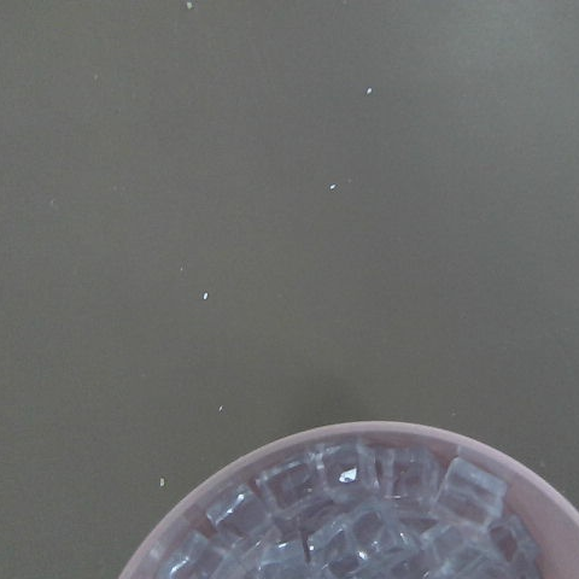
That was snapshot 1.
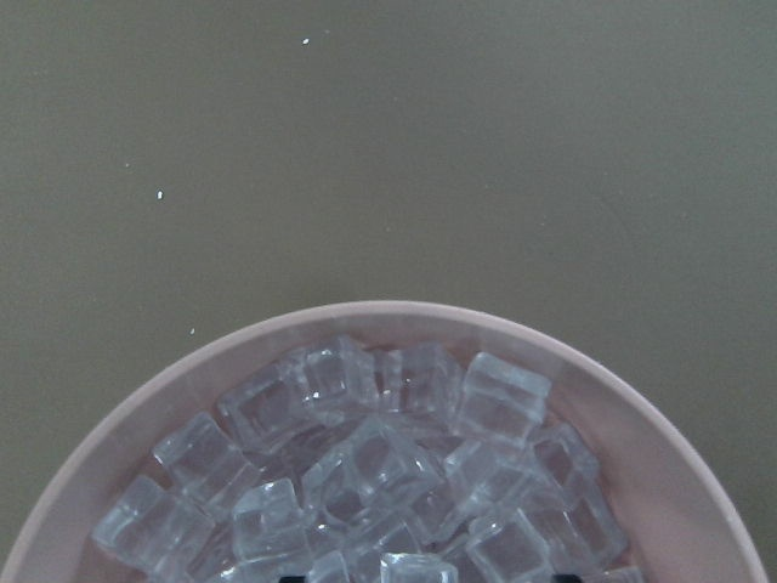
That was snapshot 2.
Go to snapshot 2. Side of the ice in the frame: left.
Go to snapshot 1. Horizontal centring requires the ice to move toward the left.
